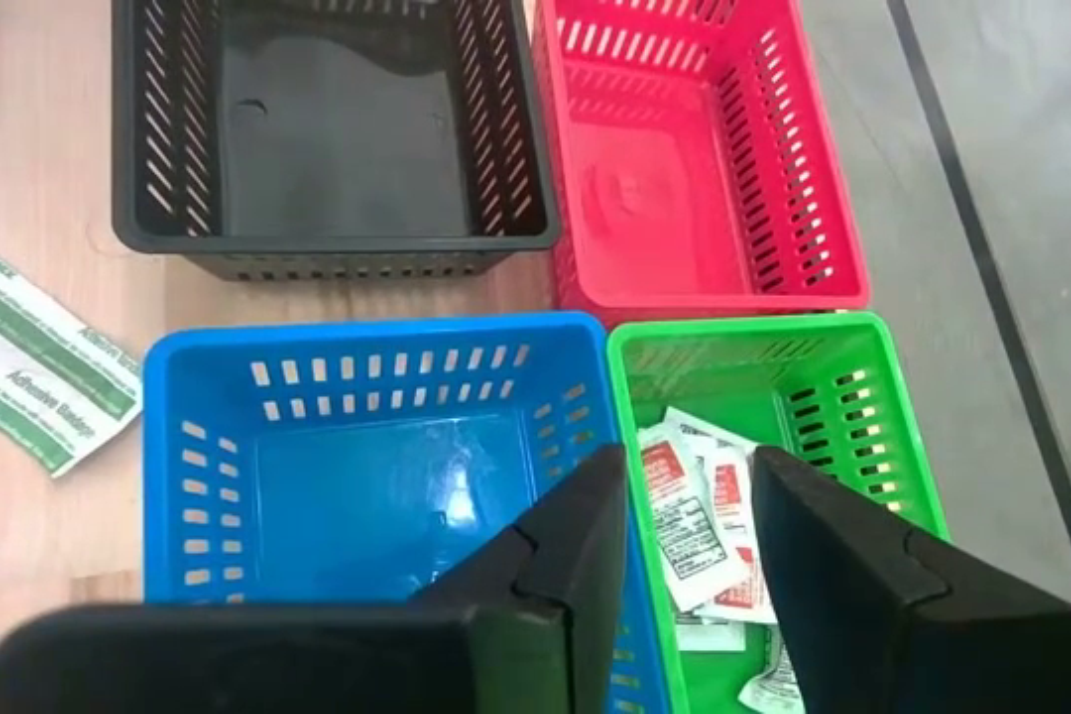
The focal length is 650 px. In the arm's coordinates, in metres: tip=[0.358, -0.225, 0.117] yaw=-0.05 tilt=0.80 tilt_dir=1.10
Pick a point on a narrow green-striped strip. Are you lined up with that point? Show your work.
Narrow green-striped strip: at (40, 346)
Where the gripper would land if lowered vertically: (512, 533)
Gap right in the picture: about -0.142 m
Gap up in the picture: about 0.047 m
Picture right, in the arm's axes = (cos(yaw), sin(yaw)) = (cos(-0.05), sin(-0.05)) = (0.999, -0.050)
Picture up, in the arm's axes = (-sin(yaw), cos(yaw)) = (0.050, 0.999)
Move = gap right * picture right + gap up * picture up = -0.142 * (0.999, -0.050) + 0.047 * (0.050, 0.999) = (-0.140, 0.054) m
Target = tip + move = (0.358, -0.225) + (-0.140, 0.054) = (0.218, -0.171) m
Length of the move = sqrt((-0.140)^2 + 0.054^2) = 0.150 m
Lined up (within 0.02 m)? 0.150 >= 0.02, so no
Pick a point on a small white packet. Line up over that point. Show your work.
Small white packet: at (705, 568)
Where the gripper would land if lowered vertically: (512, 533)
Gap right in the picture: about 0.064 m
Gap up in the picture: about -0.010 m
Picture right, in the arm's axes = (cos(yaw), sin(yaw)) = (cos(-0.05), sin(-0.05)) = (0.999, -0.050)
Picture up, in the arm's axes = (-sin(yaw), cos(yaw)) = (0.050, 0.999)
Move = gap right * picture right + gap up * picture up = 0.064 * (0.999, -0.050) + (-0.010) * (0.050, 0.999) = (0.063, -0.013) m
Target = tip + move = (0.358, -0.225) + (0.063, -0.013) = (0.421, -0.238) m
Length of the move = sqrt(0.063^2 + (-0.013)^2) = 0.064 m
Lined up before moving (within 0.02 m)? 0.064 >= 0.02, so no
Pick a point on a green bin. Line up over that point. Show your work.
Green bin: at (790, 379)
Where the gripper would land if lowered vertically: (512, 533)
Gap right in the picture: about 0.105 m
Gap up in the picture: about 0.063 m
Picture right, in the arm's axes = (cos(yaw), sin(yaw)) = (cos(-0.05), sin(-0.05)) = (0.999, -0.050)
Picture up, in the arm's axes = (-sin(yaw), cos(yaw)) = (0.050, 0.999)
Move = gap right * picture right + gap up * picture up = 0.105 * (0.999, -0.050) + 0.063 * (0.050, 0.999) = (0.108, 0.058) m
Target = tip + move = (0.358, -0.225) + (0.108, 0.058) = (0.466, -0.167) m
Length of the move = sqrt(0.108^2 + 0.058^2) = 0.123 m
Lined up before moving (within 0.02 m)? 0.123 >= 0.02, so no
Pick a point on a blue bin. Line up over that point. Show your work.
Blue bin: at (357, 443)
Where the gripper would land if lowered vertically: (512, 533)
Gap right in the picture: about -0.052 m
Gap up in the picture: about 0.026 m
Picture right, in the arm's axes = (cos(yaw), sin(yaw)) = (cos(-0.05), sin(-0.05)) = (0.999, -0.050)
Picture up, in the arm's axes = (-sin(yaw), cos(yaw)) = (0.050, 0.999)
Move = gap right * picture right + gap up * picture up = -0.052 * (0.999, -0.050) + 0.026 * (0.050, 0.999) = (-0.051, 0.029) m
Target = tip + move = (0.358, -0.225) + (-0.051, 0.029) = (0.307, -0.196) m
Length of the move = sqrt((-0.051)^2 + 0.029^2) = 0.059 m
Lined up before moving (within 0.02 m)? 0.059 >= 0.02, so no
